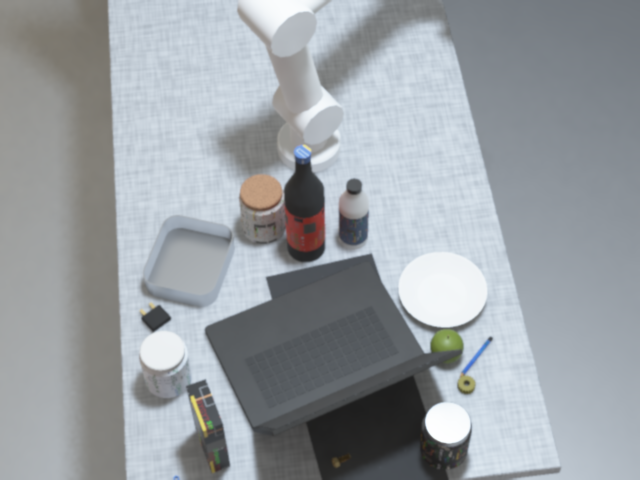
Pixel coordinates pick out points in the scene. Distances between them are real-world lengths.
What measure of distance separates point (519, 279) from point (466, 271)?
947mm

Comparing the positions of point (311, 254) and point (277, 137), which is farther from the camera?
point (277, 137)

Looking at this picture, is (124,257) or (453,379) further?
(124,257)

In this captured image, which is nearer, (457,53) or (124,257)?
(124,257)

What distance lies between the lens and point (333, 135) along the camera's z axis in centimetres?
253.5

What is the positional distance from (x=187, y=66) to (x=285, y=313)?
2.232 ft

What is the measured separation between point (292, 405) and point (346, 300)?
24.3 centimetres

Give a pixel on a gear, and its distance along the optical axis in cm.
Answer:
(466, 388), 222.4 cm

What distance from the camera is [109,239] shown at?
11.056ft

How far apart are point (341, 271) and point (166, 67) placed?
0.664m

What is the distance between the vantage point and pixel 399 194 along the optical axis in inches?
98.07

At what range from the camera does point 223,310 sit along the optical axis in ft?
7.681

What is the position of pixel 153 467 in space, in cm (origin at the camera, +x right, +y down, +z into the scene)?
(-29.3, 40.1, 216.1)

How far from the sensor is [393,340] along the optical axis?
89.92 inches

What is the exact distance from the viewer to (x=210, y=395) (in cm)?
204.8

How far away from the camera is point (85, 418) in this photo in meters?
3.064

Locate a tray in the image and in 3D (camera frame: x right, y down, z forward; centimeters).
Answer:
[189, 260], at (-25.6, 4.0, 240.3)

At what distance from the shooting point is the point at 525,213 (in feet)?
11.159

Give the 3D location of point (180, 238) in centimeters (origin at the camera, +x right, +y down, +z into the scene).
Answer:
(-27.7, -0.3, 243.3)
